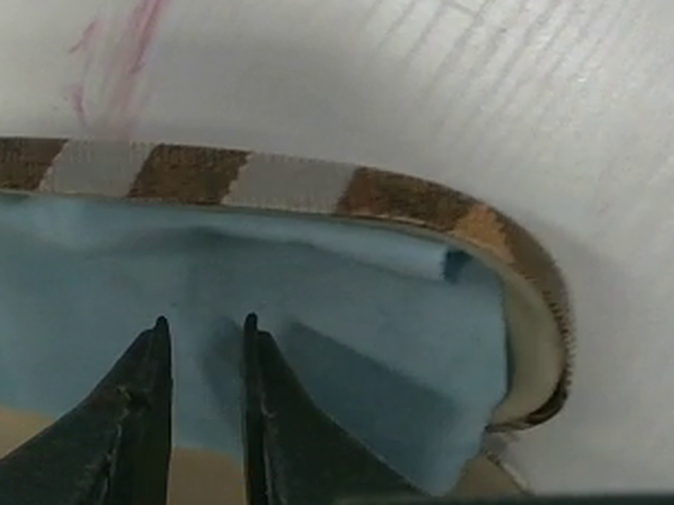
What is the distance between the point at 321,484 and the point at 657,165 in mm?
91

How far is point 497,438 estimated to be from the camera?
0.525ft

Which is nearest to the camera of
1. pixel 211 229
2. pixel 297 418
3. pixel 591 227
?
pixel 297 418

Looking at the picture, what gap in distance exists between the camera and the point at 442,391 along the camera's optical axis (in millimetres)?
146

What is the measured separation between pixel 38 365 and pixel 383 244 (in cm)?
9.7

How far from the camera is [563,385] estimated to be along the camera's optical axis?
144 mm

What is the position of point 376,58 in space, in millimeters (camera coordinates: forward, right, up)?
(162, 7, 36)

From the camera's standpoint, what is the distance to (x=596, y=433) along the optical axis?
155mm

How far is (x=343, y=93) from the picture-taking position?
16.5cm

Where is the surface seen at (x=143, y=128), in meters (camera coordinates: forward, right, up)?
(0.180, -0.041, 0.026)

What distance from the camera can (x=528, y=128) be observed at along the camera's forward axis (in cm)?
15.4

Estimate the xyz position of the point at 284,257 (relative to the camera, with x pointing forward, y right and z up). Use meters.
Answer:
(0.137, -0.009, -0.001)

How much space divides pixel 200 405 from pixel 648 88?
0.324ft

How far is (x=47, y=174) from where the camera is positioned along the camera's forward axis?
132mm

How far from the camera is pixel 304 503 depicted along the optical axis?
0.077 metres

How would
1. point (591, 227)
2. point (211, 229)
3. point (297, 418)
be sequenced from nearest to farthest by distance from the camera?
point (297, 418), point (211, 229), point (591, 227)

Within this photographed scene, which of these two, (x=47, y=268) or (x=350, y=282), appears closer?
(x=350, y=282)

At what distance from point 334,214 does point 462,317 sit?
31 mm

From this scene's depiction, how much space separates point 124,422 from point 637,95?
0.100m

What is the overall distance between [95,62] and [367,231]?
96mm

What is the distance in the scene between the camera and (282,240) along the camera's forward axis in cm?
13.3

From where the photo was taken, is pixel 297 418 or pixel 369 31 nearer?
pixel 297 418

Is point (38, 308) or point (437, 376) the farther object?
point (38, 308)
